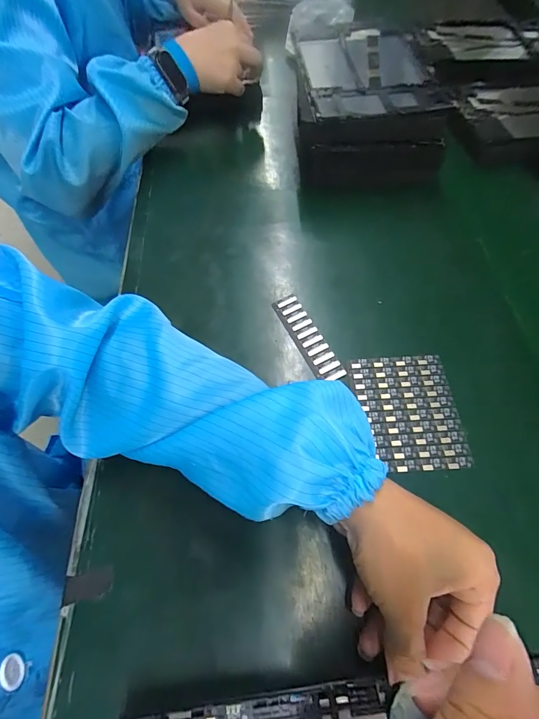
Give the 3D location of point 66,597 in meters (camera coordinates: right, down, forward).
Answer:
(-0.136, 0.159, 0.240)

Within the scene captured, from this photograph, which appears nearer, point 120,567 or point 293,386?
point 293,386

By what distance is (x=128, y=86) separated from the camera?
391 millimetres

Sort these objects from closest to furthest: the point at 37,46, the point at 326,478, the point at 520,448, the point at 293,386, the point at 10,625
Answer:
the point at 326,478 < the point at 293,386 < the point at 10,625 < the point at 520,448 < the point at 37,46

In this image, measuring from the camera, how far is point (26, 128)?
0.379 meters

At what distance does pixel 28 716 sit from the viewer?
256 millimetres

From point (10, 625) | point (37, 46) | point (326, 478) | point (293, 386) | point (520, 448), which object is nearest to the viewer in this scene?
point (326, 478)

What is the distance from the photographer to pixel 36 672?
0.824 feet

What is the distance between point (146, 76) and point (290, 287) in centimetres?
29.0

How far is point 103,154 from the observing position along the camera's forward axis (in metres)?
0.409

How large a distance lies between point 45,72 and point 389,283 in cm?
40.9

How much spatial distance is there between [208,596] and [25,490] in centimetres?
15.3

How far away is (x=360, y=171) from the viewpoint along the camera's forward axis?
0.399m

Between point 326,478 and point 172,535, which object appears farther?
point 172,535

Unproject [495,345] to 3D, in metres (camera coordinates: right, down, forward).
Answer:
(0.211, -0.013, 0.335)

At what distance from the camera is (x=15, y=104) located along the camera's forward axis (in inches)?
14.74

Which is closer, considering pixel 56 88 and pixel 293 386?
pixel 293 386

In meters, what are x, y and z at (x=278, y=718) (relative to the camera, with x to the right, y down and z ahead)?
(0.005, 0.192, 0.192)

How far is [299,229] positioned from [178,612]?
1.182 ft

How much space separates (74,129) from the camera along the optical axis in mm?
395

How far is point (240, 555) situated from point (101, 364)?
0.533 ft

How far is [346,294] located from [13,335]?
0.890 feet

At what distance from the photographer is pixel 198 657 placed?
0.225m
